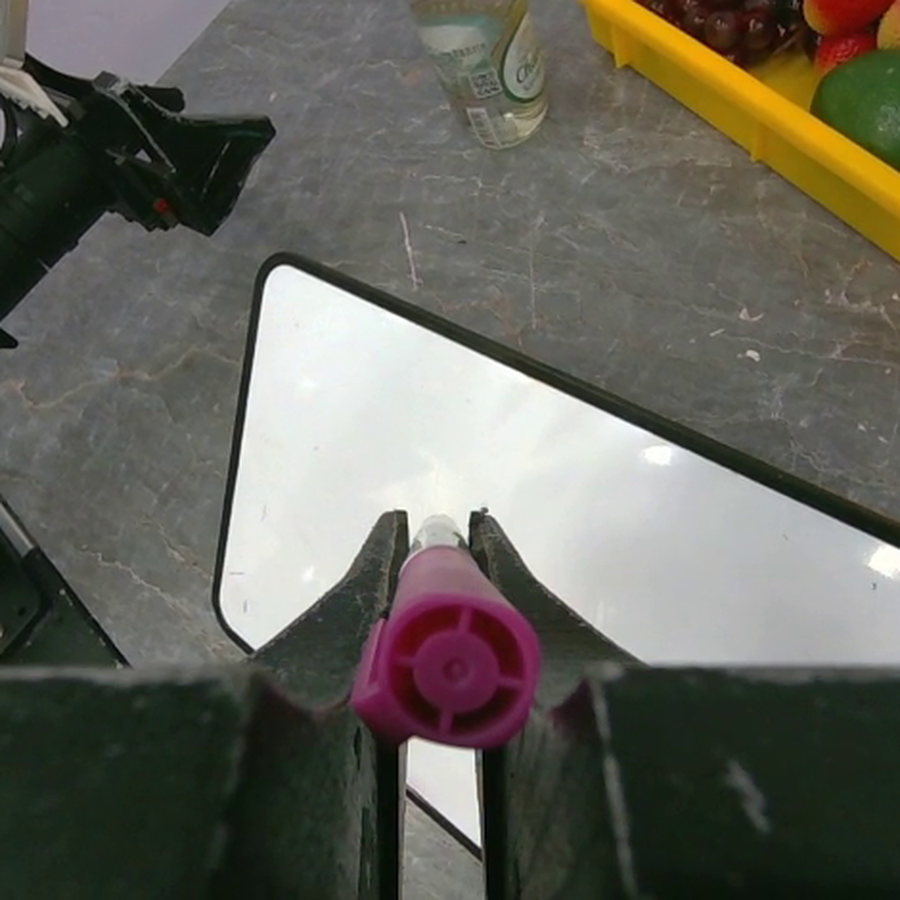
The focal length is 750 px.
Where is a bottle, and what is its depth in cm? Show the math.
Position in the image: (477, 29)
Edge pixels: (437, 70), (536, 42)
Size in the image = √((536 - 437)² + (70 - 42)²) = 103 px
Actual size ≈ 6.2 cm
Depth = focal length · actual size / size in the image = 750 · 6.2 / 103 = 45.1 cm
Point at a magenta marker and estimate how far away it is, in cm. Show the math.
Position in the image: (447, 675)
Edge pixels: (389, 616), (537, 685)
Size in the image = √((537 - 389)² + (685 - 616)²) = 163 px
Actual size ≈ 1.5 cm
Depth = focal length · actual size / size in the image = 750 · 1.5 / 163 = 6.9 cm
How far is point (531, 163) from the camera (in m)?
0.493
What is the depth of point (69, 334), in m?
0.585
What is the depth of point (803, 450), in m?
0.362
